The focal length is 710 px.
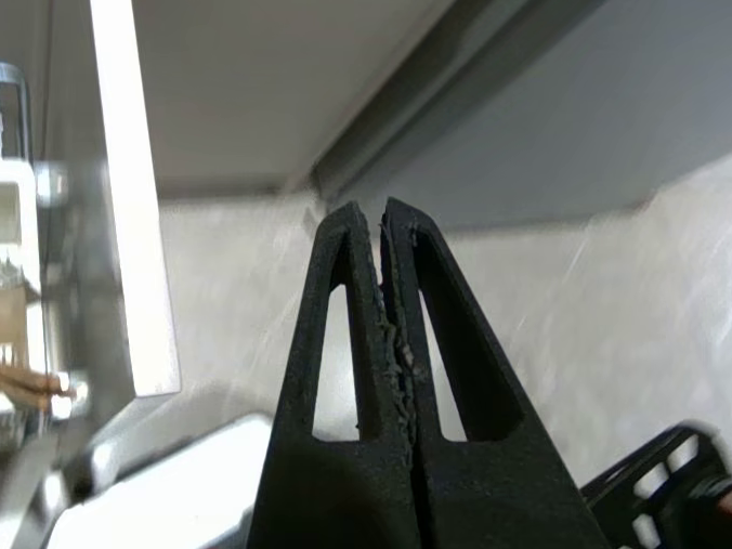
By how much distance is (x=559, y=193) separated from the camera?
4.007 ft

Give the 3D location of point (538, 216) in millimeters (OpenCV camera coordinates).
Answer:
(318, -109, 1334)

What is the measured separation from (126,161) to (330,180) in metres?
0.896

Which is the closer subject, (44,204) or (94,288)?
(94,288)

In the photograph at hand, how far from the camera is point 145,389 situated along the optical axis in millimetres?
251

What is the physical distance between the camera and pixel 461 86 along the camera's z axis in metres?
0.806

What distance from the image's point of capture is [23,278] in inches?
18.11

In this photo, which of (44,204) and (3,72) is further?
(3,72)

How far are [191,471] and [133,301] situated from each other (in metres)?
0.537

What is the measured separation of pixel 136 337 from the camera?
0.256m

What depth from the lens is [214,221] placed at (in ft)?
3.681

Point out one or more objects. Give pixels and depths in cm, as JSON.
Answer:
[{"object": "panel", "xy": [126, 129], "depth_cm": 28.5}]

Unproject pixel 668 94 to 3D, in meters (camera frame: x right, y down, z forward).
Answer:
(0.385, -0.230, 0.921)

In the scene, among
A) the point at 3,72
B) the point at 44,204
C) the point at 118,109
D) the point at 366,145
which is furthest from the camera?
the point at 366,145

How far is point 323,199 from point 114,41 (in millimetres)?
906

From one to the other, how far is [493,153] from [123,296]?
782 mm

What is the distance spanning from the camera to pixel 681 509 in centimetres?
56.5

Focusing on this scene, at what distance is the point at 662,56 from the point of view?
32.23 inches
